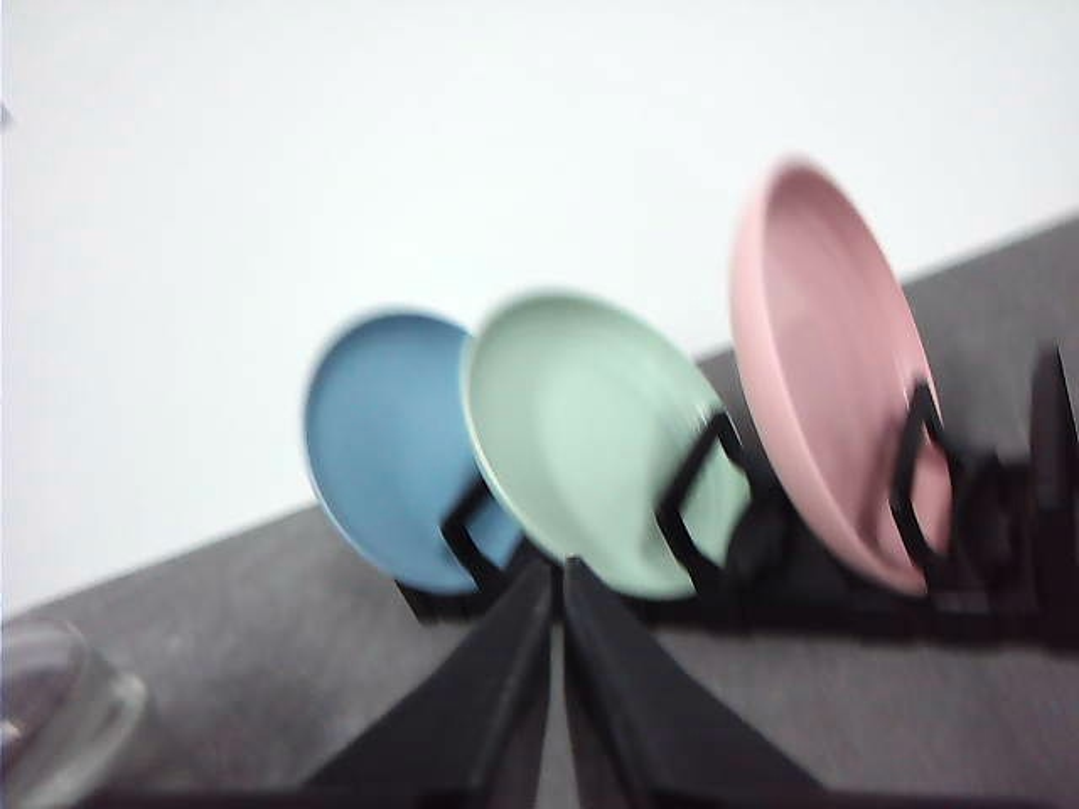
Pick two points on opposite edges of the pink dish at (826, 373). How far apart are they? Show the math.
True size ≈ 19.1 cm
Edge pixels: (770, 179), (908, 594)
Size in the image = √((908 − 770)² + (594 − 179)²) = 437 px
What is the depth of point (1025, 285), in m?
0.60
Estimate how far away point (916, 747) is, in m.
0.30
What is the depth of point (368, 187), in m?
0.73
